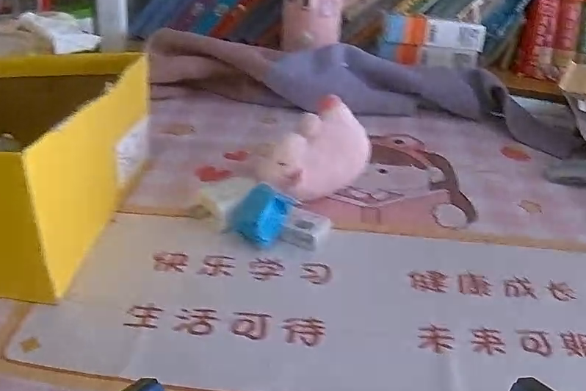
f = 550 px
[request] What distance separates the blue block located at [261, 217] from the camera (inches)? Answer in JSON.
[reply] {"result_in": 16.3}
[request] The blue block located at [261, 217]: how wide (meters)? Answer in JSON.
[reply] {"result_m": 0.040}
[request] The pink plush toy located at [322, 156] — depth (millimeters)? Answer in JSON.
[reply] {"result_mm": 464}
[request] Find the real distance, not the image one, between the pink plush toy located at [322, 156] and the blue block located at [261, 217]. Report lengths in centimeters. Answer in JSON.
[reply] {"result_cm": 8.7}
